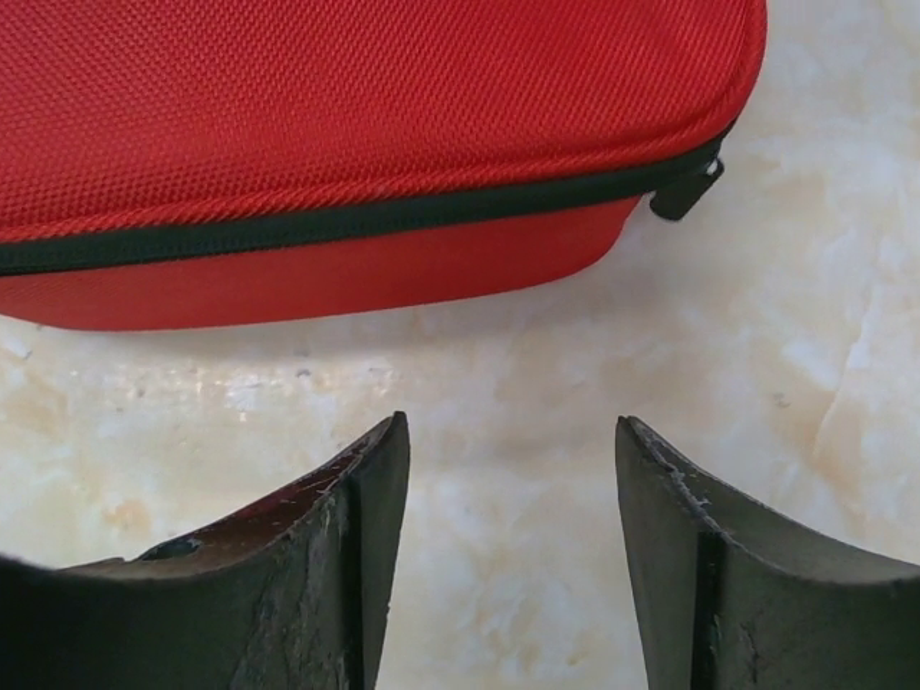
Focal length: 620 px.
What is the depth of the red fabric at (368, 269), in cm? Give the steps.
Actual size ≈ 17.8 cm
Edge pixels: (0, 312), (614, 242)
Apparent size = √((614 - 0)² + (312 - 242)²) = 618 px
Distance from the camera = focal length × actual size / apparent size = 620 × 17.8 / 618 = 17.9 cm
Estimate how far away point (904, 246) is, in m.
0.245
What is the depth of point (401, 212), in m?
0.131
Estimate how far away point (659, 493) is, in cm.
10.0
